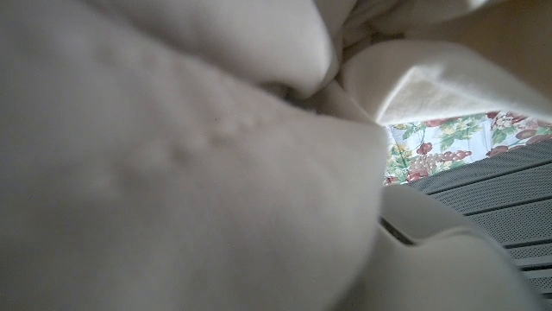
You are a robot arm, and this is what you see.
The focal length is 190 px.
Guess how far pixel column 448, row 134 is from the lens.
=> Seen from the camera, pixel column 448, row 134 lies at a depth of 543mm.
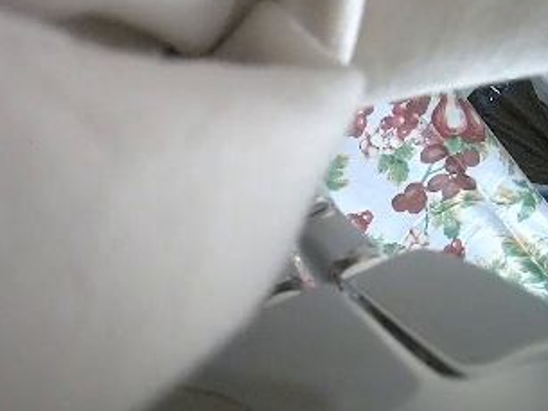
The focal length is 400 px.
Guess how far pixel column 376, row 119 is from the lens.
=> Seen from the camera, pixel column 376, row 119 lies at a depth of 665mm.
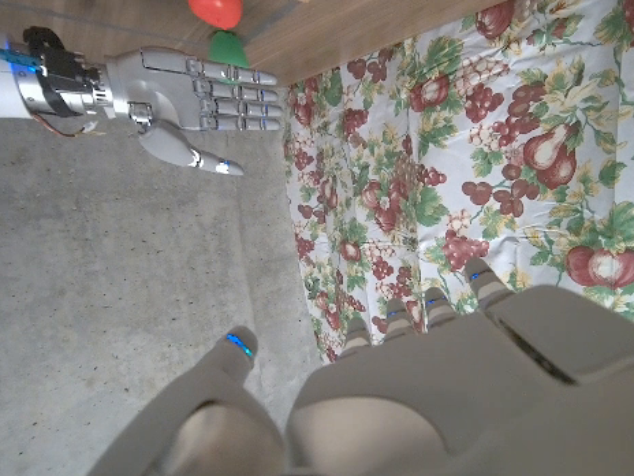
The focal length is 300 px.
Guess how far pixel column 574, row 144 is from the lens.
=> Seen from the camera, pixel column 574, row 144 lies at a depth of 422mm.
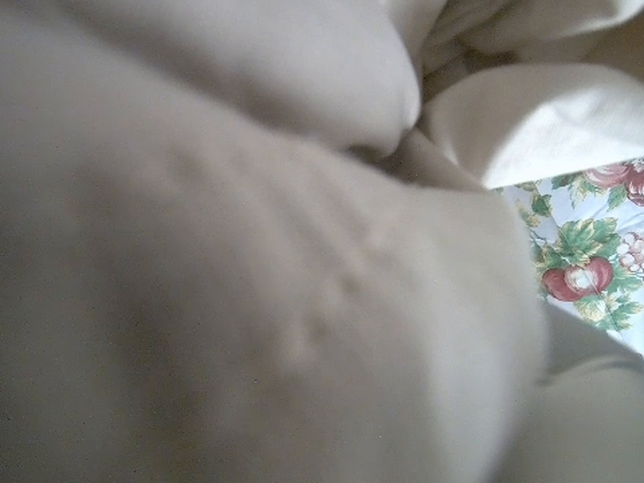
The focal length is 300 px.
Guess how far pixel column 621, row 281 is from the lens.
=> Seen from the camera, pixel column 621, row 281 lies at a depth of 459mm.
